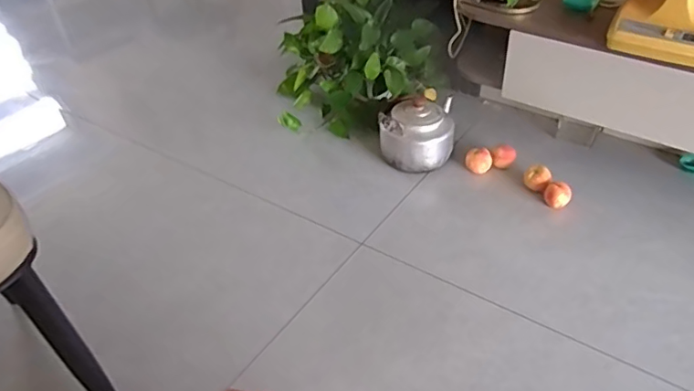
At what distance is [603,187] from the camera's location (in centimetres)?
129.9

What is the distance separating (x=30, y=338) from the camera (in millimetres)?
1084

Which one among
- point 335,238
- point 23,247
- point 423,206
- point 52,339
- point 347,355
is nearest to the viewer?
point 23,247

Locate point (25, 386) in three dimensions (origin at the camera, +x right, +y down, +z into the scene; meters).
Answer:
(-0.588, 0.353, 1.072)

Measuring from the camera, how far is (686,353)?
3.131 feet

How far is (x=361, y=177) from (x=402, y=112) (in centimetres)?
20.4

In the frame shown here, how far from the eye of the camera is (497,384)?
3.021 ft

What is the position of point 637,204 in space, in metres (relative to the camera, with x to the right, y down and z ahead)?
(0.735, 0.022, 1.244)

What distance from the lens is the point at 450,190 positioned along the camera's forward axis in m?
1.328

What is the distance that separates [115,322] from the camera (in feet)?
3.670

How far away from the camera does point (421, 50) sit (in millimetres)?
1475

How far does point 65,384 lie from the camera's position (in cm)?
109.1

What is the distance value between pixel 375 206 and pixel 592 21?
696 millimetres

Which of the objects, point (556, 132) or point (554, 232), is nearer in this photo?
point (554, 232)

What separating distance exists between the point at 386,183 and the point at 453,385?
571mm

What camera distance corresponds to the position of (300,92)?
1.583 meters

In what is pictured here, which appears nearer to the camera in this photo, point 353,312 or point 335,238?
point 353,312

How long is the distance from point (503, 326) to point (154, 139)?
1.442 meters

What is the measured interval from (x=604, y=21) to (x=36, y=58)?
1.867 metres

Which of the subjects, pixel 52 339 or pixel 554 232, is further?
pixel 554 232

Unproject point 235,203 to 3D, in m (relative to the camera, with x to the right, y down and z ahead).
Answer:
(-0.250, 0.016, 1.253)

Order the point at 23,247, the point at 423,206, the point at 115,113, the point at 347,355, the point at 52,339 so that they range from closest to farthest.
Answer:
the point at 23,247 < the point at 52,339 < the point at 347,355 < the point at 423,206 < the point at 115,113

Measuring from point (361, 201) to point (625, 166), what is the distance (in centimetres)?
74.3
